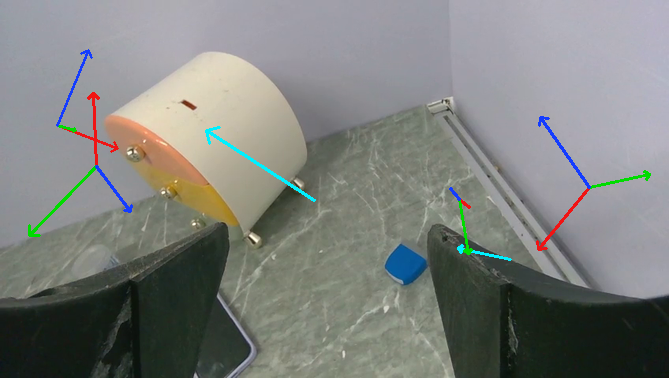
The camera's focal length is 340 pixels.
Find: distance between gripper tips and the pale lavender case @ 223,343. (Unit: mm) Roughly 379 mm.
